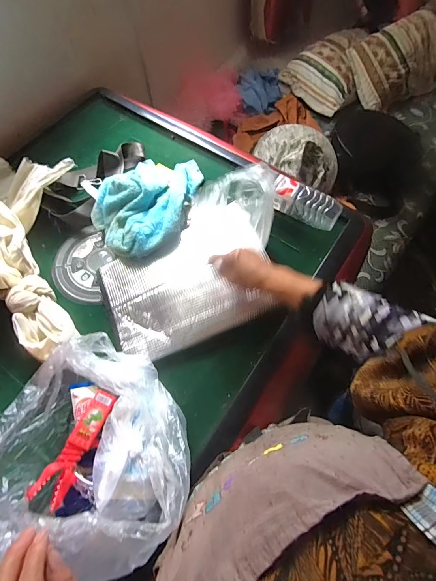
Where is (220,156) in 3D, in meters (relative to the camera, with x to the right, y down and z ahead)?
(0.008, -0.341, 0.779)

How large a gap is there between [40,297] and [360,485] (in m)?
0.555

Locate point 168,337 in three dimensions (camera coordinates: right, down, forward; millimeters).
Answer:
(-89, 85, 557)

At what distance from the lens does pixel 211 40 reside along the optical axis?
1.278 m

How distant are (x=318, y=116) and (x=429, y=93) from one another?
1.962ft

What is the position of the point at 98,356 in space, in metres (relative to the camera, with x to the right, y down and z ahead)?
(-0.176, 0.097, 0.453)

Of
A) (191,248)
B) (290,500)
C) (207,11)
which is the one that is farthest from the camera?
(207,11)

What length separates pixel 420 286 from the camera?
4.557 feet

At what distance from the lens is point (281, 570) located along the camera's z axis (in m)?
0.196

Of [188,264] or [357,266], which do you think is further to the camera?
[357,266]

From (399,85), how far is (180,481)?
5.621 ft

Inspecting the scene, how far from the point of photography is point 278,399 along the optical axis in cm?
54.8

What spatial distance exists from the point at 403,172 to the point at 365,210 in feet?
1.322

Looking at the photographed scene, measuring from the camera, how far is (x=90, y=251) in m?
0.666

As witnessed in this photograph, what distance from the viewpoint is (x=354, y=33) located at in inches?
52.44

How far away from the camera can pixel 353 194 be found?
114.4 centimetres

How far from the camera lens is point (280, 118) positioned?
1293mm

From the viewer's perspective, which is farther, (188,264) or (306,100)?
(306,100)

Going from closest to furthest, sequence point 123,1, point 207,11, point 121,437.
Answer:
point 121,437 → point 123,1 → point 207,11

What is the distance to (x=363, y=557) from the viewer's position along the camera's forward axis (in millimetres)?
181

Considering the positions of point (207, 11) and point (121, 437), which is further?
point (207, 11)

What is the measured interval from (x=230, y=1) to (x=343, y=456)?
1.625 meters

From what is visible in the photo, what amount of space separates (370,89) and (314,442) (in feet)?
5.210
